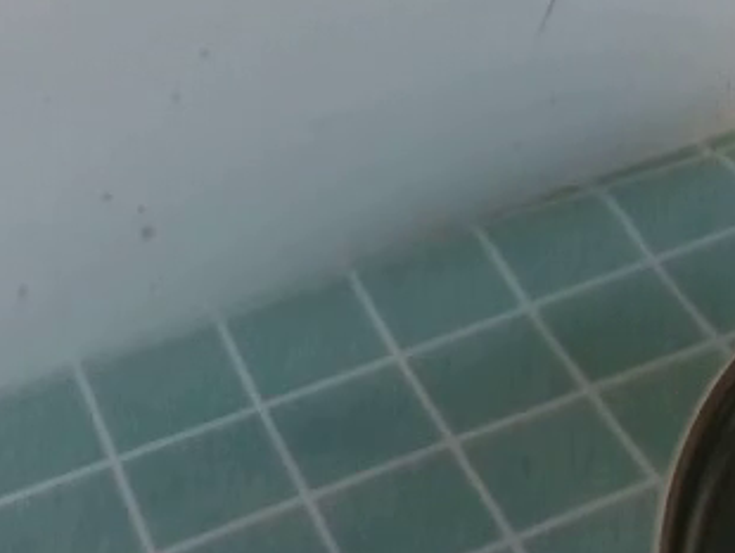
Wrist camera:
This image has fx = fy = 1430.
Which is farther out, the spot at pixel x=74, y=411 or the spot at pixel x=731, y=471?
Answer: the spot at pixel x=74, y=411
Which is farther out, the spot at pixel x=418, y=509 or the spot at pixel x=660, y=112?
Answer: the spot at pixel x=660, y=112
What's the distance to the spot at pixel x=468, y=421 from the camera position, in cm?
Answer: 48.2 cm
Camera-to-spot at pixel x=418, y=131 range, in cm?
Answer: 51.5 cm
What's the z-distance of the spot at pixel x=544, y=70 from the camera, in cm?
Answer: 52.1 cm
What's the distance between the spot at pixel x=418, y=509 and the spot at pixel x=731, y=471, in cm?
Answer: 15.1 cm
